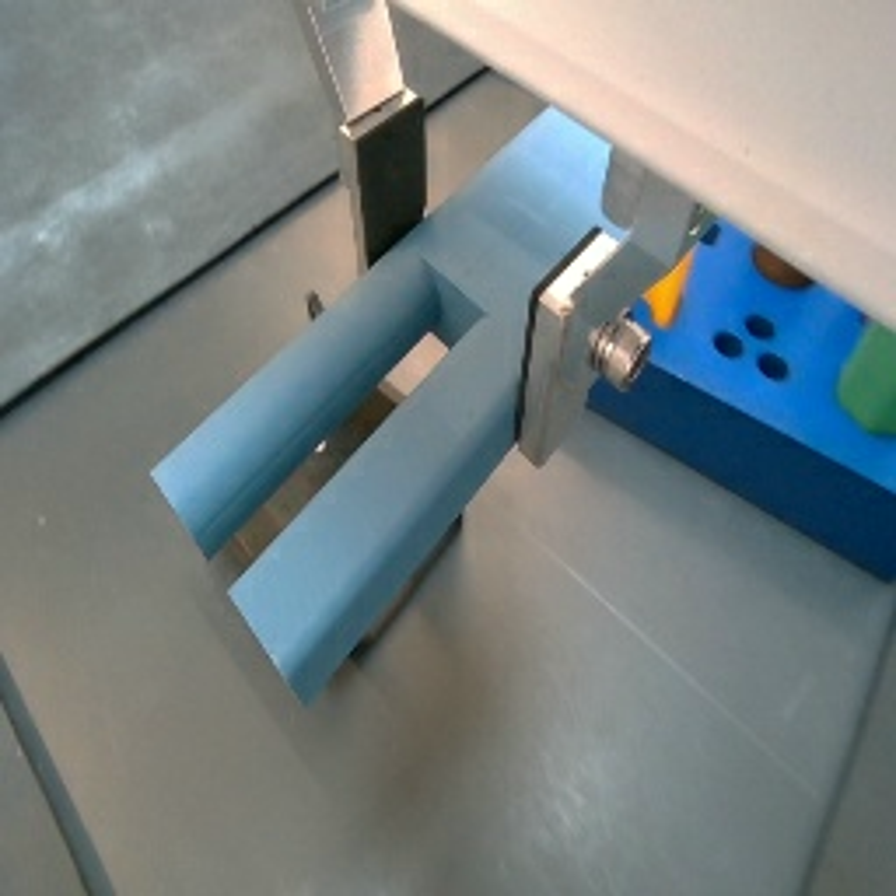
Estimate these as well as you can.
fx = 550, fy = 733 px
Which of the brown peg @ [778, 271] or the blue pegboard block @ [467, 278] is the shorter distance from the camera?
The blue pegboard block.
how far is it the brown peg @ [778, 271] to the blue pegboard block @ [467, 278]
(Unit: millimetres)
311 millimetres.
